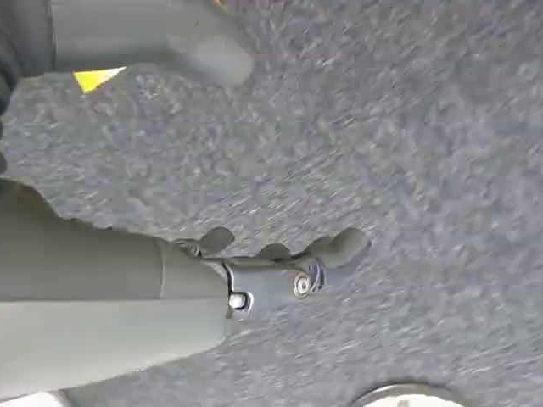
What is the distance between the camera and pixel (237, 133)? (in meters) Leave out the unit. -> 0.714
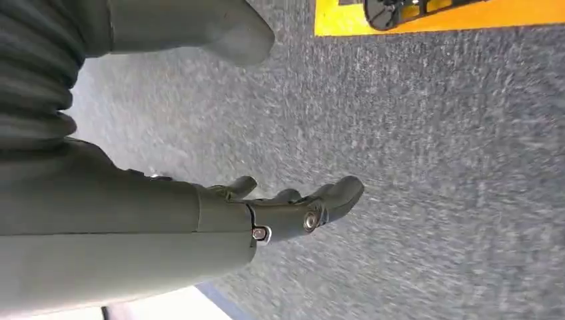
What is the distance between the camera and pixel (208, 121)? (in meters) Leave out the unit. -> 1.076
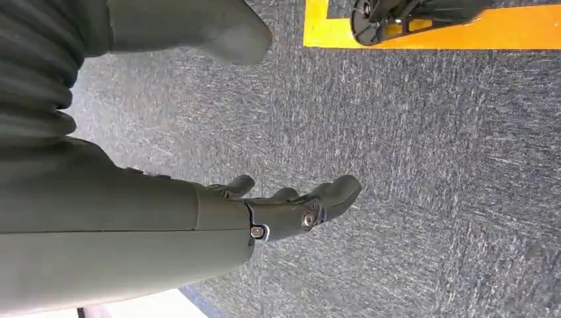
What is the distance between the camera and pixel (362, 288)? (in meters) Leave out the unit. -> 0.744
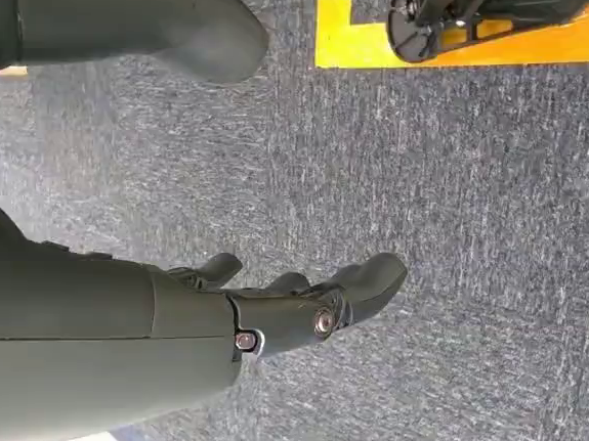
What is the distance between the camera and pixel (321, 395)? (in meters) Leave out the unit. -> 0.847
